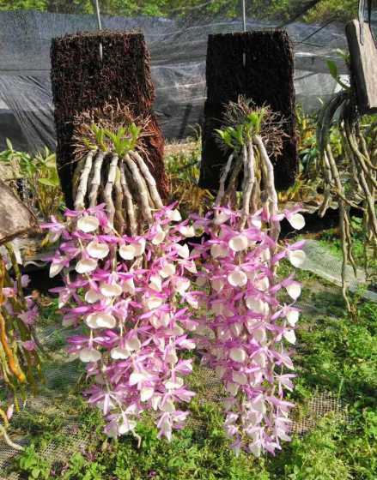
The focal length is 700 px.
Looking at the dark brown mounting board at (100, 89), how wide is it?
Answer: ~143 millimeters.
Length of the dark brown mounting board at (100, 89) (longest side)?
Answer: ~250 millimeters.
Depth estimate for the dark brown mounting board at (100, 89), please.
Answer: ~1001 millimeters.
